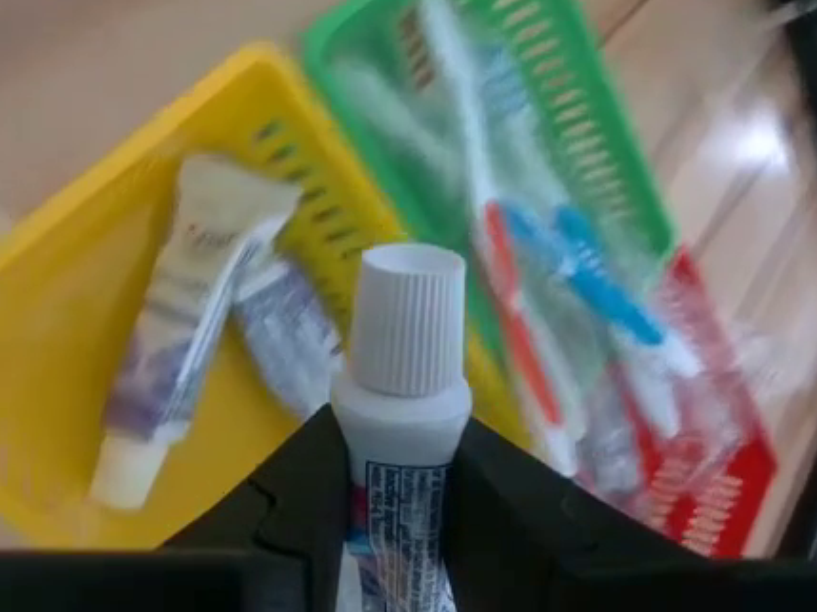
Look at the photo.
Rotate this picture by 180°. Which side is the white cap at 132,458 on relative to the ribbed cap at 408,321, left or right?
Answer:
right
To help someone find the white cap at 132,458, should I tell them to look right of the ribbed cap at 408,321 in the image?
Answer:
no
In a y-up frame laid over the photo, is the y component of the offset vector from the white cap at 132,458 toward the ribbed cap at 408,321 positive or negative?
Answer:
positive
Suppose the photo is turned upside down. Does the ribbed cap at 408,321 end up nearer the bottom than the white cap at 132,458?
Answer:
yes
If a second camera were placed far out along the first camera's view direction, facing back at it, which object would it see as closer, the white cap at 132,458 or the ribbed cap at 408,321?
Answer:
the white cap
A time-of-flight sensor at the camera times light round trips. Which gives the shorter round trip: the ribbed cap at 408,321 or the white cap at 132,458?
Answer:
the ribbed cap
